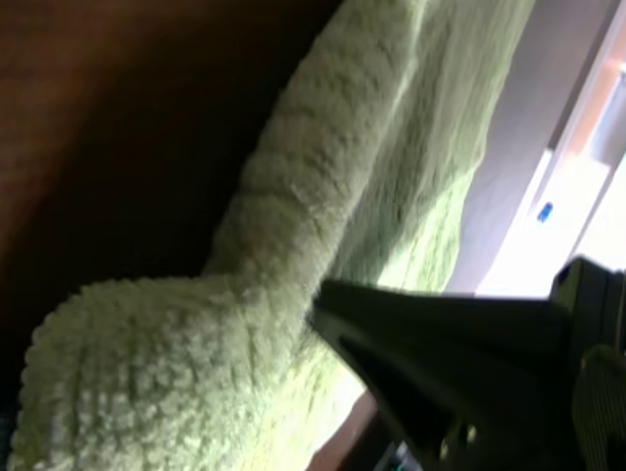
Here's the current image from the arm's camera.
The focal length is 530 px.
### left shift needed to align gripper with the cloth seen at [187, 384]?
Yes.

